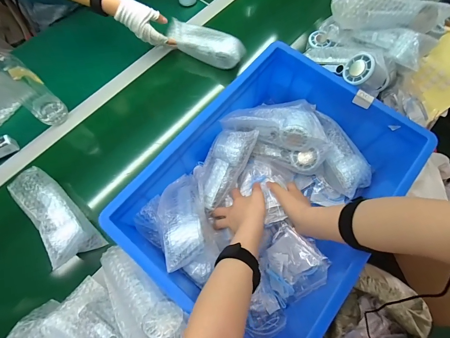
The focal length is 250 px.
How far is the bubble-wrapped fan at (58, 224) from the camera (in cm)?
51.3
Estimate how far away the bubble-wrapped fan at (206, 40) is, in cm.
67.4
